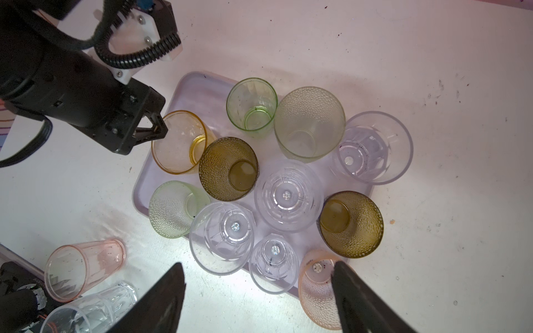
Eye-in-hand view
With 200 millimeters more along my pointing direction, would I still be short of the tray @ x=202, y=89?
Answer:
yes
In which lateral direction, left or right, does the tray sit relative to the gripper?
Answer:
left
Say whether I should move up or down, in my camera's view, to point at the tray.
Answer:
up
